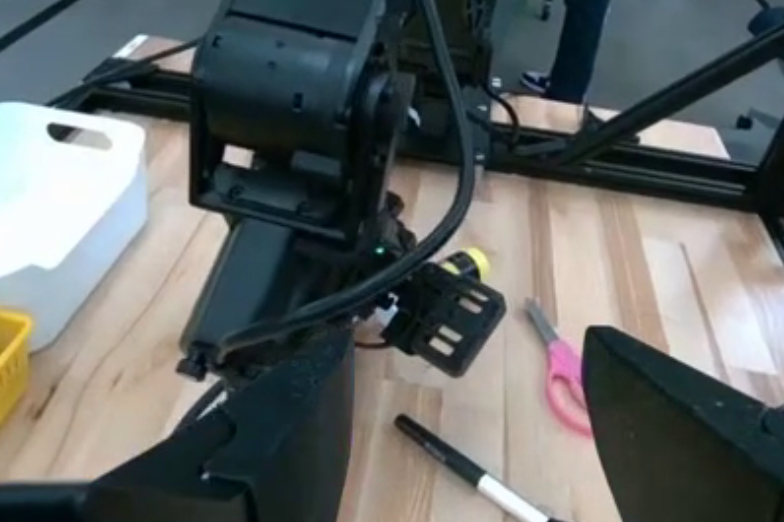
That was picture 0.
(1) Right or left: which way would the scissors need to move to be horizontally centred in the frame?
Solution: left
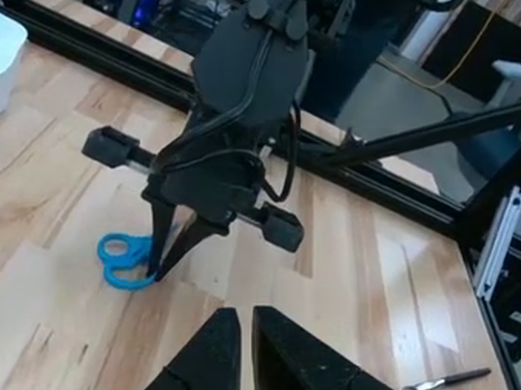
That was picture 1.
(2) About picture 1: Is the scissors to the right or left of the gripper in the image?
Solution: left
